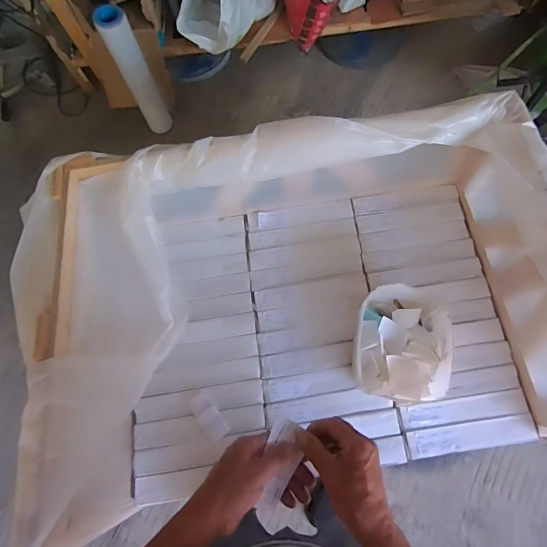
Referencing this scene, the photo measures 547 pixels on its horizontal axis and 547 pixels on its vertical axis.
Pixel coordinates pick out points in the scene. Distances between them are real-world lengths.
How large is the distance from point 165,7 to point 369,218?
53.68 inches

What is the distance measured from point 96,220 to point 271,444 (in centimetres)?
64.3

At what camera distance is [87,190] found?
0.848m

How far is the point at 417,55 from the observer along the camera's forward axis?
1.900m

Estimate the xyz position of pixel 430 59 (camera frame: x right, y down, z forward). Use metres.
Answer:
(0.835, -1.128, 1.907)

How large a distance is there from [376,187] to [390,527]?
921 mm

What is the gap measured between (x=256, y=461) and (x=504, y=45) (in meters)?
2.245

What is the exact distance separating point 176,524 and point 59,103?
2.061 meters

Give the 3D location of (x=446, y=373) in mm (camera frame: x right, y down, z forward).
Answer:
(375, 215, 785)

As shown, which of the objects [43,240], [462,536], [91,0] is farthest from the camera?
[91,0]

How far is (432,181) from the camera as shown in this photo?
1.106 meters

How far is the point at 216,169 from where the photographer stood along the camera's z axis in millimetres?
806

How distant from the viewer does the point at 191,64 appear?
1.792m

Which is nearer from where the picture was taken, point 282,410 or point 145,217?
point 145,217

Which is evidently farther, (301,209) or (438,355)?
(301,209)

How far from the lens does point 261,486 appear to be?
40.2 cm

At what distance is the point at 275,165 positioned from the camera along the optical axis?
0.823 m

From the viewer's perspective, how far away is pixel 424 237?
1060 mm

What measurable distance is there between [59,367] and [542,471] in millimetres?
1549

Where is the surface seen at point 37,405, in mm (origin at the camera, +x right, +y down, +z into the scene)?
(-399, 224, 672)

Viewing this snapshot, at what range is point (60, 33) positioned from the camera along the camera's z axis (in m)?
1.596

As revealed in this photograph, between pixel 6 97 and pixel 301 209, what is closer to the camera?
pixel 301 209

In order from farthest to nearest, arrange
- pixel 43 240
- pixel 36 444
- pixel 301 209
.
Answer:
1. pixel 301 209
2. pixel 43 240
3. pixel 36 444
